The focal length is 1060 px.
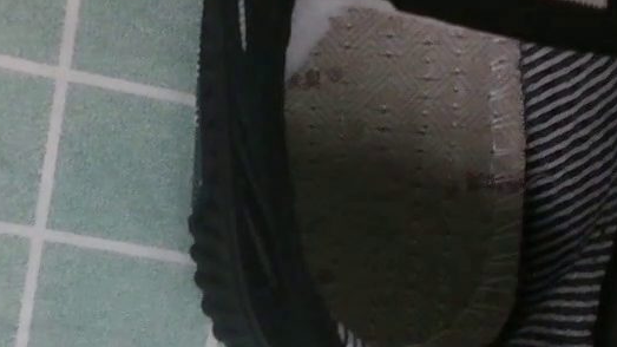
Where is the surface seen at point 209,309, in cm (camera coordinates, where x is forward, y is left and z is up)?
(26.9, 2.5, -3.5)

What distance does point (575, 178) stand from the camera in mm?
231

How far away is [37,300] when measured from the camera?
0.27 m

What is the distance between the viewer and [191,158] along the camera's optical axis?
27.1 cm

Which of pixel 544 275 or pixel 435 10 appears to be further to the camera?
pixel 544 275

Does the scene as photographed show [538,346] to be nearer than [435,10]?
No

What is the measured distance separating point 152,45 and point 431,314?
0.10m

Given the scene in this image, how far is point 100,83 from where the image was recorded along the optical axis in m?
0.27

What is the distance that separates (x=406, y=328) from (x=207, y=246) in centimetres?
5.2

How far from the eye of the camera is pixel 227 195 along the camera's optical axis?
241 millimetres

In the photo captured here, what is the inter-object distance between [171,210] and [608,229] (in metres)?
0.11

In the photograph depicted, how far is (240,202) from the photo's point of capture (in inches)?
9.25

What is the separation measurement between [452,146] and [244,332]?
6.7cm

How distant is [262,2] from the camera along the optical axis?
0.19 metres

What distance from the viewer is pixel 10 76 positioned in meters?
0.26

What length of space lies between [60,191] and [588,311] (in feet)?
0.43

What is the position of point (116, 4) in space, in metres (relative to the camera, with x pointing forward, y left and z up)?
(0.263, 0.047, 0.041)

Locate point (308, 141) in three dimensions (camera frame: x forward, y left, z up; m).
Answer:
(0.243, 0.000, 0.007)

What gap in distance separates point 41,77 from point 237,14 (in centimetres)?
7.1

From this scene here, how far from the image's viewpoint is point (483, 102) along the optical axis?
9.63 inches
